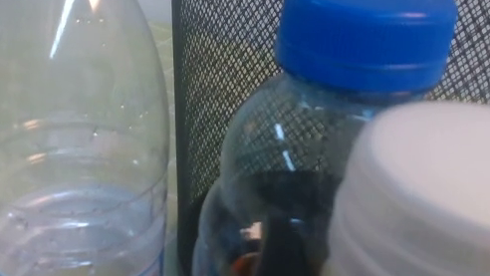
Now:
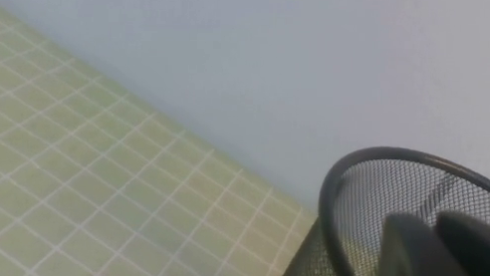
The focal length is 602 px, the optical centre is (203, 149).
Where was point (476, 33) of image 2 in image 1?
out of view
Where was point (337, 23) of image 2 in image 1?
out of view
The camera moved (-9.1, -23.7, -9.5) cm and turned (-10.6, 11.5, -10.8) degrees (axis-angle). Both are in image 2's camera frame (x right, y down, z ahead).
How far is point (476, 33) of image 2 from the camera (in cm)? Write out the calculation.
Same point in image 1: out of view, so can't triangulate
Depth by eye: about 58.7 cm
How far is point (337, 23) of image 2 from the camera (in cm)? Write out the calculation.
Same point in image 1: out of view, so can't triangulate
Depth by eye: about 63.6 cm
